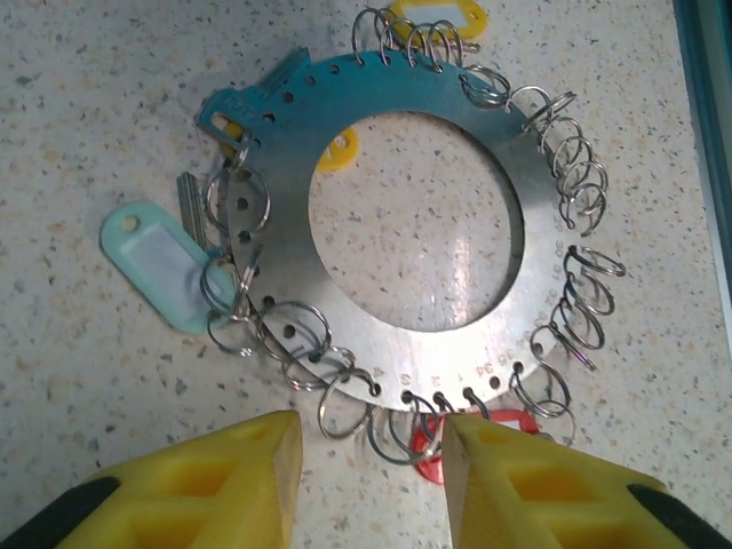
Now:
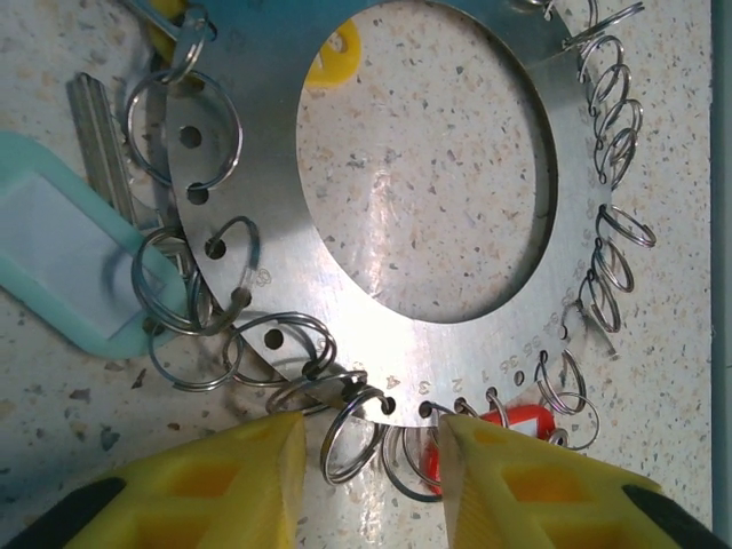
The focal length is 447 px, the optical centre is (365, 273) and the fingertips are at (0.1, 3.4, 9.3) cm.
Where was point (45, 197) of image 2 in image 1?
[161, 236]
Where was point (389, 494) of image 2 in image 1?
[380, 465]
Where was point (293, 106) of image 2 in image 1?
[307, 182]
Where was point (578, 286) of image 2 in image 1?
[550, 311]
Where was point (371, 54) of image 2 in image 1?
[366, 147]
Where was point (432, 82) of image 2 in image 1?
[415, 162]
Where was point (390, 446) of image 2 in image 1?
[379, 425]
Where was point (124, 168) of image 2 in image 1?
[203, 222]
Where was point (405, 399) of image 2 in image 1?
[389, 387]
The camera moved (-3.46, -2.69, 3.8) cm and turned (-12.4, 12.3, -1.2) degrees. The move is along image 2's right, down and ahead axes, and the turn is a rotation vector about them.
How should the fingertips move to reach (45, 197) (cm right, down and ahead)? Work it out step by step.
Same point in image 1: (161, 236)
Lens distortion: small
With the camera's turn undone = (161, 236) rotated by (12.4, -12.3, 1.2) degrees = (18, 116)
Parallax in y = 116 - 197 = -81 px
Pixels from centre = 116 - 273 = -157 px
Depth = (focal length × move down - pixels from centre × move ahead) / parallax = (447 × (-2.69) - (-157) × 3.8) / (-81) = (-1202.43 - (-596.6)) / (-81) = -605.83 / (-81) = 7.5 cm
Right of the camera = (x - centre x) × depth / focal length = (45 - 365) × 7.5 / 447 = -5.4 cm
Down from the camera = (y - centre y) × depth / focal length = (197 - 273) × 7.5 / 447 = -1.3 cm
Offset = (right, down, depth) - fingertips = (-5.4, -1.3, 7.5) - (0.1, 3.4, 9.3) = (-5.5, -4.7, -1.8) cm
If I closed now, would that point be between the fingertips? no
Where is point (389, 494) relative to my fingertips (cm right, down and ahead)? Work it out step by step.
Same point in image 1: (380, 465)
Lens distortion: small
With the camera's turn undone = (380, 465) rotated by (12.4, -12.3, 1.2) degrees = (282, 360)
Parallax in y = 360 - 494 = -134 px
Pixels from centre = 360 - 273 = 87 px
Depth = (focal length × move down - pixels from centre × move ahead) / parallax = (447 × (-2.69) - 87 × 3.8) / (-134) = (-1202.43 - 330.6) / (-134) = -1533.03 / (-134) = 11.4 cm
Right of the camera = (x - centre x) × depth / focal length = (389 - 365) × 11.4 / 447 = 0.6 cm
Down from the camera = (y - centre y) × depth / focal length = (494 - 273) × 11.4 / 447 = 5.6 cm
Offset = (right, down, depth) - fingertips = (0.6, 5.6, 11.4) - (0.1, 3.4, 9.3) = (0.5, 2.2, 2.1) cm
If I closed now, would that point be between the fingertips? no
